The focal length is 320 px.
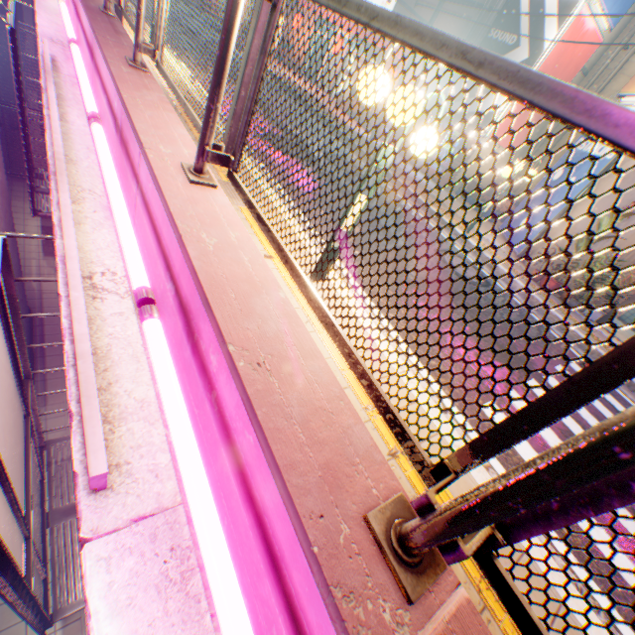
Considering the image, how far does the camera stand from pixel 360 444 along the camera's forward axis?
1313 mm

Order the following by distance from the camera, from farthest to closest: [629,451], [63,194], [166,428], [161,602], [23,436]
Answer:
[23,436] → [63,194] → [166,428] → [161,602] → [629,451]

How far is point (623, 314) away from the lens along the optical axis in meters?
10.5

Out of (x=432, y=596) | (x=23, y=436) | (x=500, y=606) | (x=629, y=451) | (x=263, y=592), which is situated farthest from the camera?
(x=23, y=436)

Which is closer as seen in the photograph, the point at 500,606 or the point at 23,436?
the point at 500,606

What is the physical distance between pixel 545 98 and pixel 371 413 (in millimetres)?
2456

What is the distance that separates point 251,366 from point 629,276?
10773mm

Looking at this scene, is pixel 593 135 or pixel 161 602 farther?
pixel 161 602

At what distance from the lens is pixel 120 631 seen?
1198 mm

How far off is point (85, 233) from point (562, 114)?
3.04m

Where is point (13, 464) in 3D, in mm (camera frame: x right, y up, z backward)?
(-2733, -1324, -2854)

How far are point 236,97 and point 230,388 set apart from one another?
6.56 feet

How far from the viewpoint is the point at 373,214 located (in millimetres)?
7664

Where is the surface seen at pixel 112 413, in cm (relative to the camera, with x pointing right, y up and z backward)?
(-110, -52, -171)

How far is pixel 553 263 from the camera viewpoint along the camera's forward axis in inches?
360

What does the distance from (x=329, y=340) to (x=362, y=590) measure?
2.42m

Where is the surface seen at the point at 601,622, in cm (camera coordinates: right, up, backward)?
(233, -250, -260)

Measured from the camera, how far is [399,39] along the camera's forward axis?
1163 millimetres

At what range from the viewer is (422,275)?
627cm

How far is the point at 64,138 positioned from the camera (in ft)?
11.1

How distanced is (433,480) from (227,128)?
8.28 feet

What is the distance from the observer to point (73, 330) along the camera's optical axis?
1815mm
